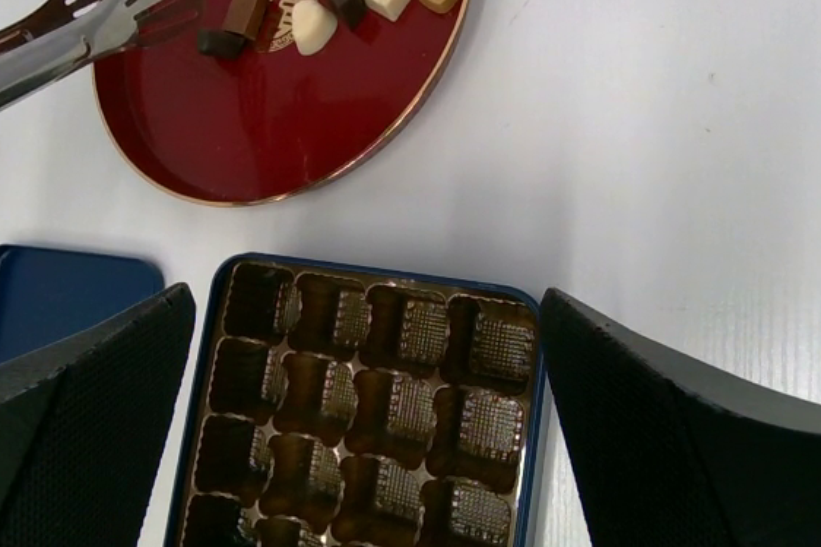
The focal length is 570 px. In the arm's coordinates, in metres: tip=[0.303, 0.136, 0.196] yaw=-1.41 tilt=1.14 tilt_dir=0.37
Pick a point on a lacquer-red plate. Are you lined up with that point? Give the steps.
Lacquer-red plate: at (272, 144)
Going straight down, the gripper lands at: (498, 331)
Gap right in the picture ≈ -0.148 m
Gap up in the picture ≈ 0.126 m
Picture right, in the arm's axes = (cos(yaw), sin(yaw)) = (cos(-1.41), sin(-1.41)) = (0.160, -0.987)
Picture up, in the arm's axes = (-sin(yaw), cos(yaw)) = (0.987, 0.160)
Move = gap right · picture right + gap up · picture up = -0.148 · (0.160, -0.987) + 0.126 · (0.987, 0.160) = (0.101, 0.166) m
Goal = tip + move = (0.303, 0.136) + (0.101, 0.166) = (0.404, 0.302) m
Length of the move = √(0.101² + 0.166²) = 0.194 m
Lined up (within 0.02 m)? 0.194 ≥ 0.02, so no
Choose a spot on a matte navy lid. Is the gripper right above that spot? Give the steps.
Matte navy lid: at (53, 297)
Going straight down, the gripper lands at: (498, 331)
Gap right in the picture ≈ -0.349 m
Gap up in the picture ≈ 0.029 m
Picture right, in the arm's axes = (cos(yaw), sin(yaw)) = (cos(-1.41), sin(-1.41)) = (0.160, -0.987)
Picture up, in the arm's axes = (-sin(yaw), cos(yaw)) = (0.987, 0.160)
Move = gap right · picture right + gap up · picture up = -0.349 · (0.160, -0.987) + 0.029 · (0.987, 0.160) = (-0.027, 0.349) m
Goal = tip + move = (0.303, 0.136) + (-0.027, 0.349) = (0.276, 0.485) m
Length of the move = √((-0.027)² + 0.349²) = 0.350 m
Lined up (within 0.02 m)? 0.350 ≥ 0.02, so no
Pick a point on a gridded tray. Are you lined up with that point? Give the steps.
Gridded tray: at (373, 272)
Going straight down, the gripper lands at: (498, 331)
Gap right in the picture ≈ -0.052 m
Gap up in the picture ≈ 0.028 m
Picture right, in the arm's axes = (cos(yaw), sin(yaw)) = (cos(-1.41), sin(-1.41)) = (0.160, -0.987)
Picture up, in the arm's axes = (-sin(yaw), cos(yaw)) = (0.987, 0.160)
Move = gap right · picture right + gap up · picture up = -0.052 · (0.160, -0.987) + 0.028 · (0.987, 0.160) = (0.019, 0.056) m
Goal = tip + move = (0.303, 0.136) + (0.019, 0.056) = (0.322, 0.192) m
Length of the move = √(0.019² + 0.056²) = 0.059 m
Lined up (within 0.02 m)? 0.059 ≥ 0.02, so no
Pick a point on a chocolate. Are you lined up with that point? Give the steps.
Chocolate: at (311, 27)
Going straight down, the gripper lands at: (498, 331)
Gap right in the picture ≈ -0.111 m
Gap up in the picture ≈ 0.196 m
Picture right, in the arm's axes = (cos(yaw), sin(yaw)) = (cos(-1.41), sin(-1.41)) = (0.160, -0.987)
Picture up, in the arm's axes = (-sin(yaw), cos(yaw)) = (0.987, 0.160)
Move = gap right · picture right + gap up · picture up = -0.111 · (0.160, -0.987) + 0.196 · (0.987, 0.160) = (0.176, 0.141) m
Goal = tip + move = (0.303, 0.136) + (0.176, 0.141) = (0.479, 0.277) m
Length of the move = √(0.176² + 0.141²) = 0.226 m
Lined up (within 0.02 m)? 0.226 ≥ 0.02, so no
